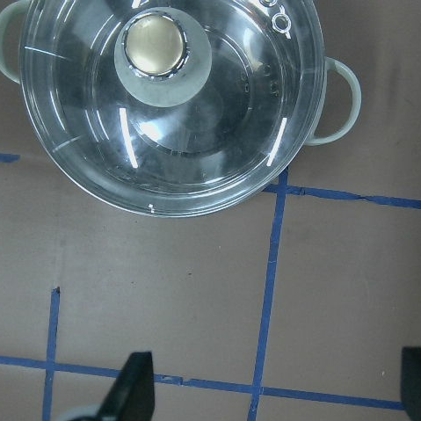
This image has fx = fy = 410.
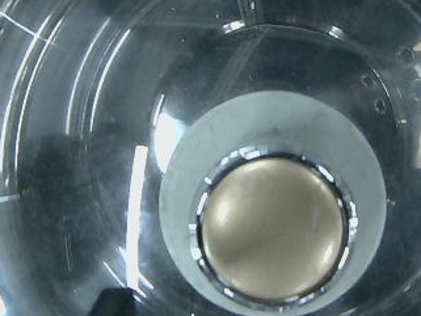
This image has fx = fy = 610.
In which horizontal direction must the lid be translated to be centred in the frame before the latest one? right
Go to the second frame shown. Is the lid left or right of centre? right
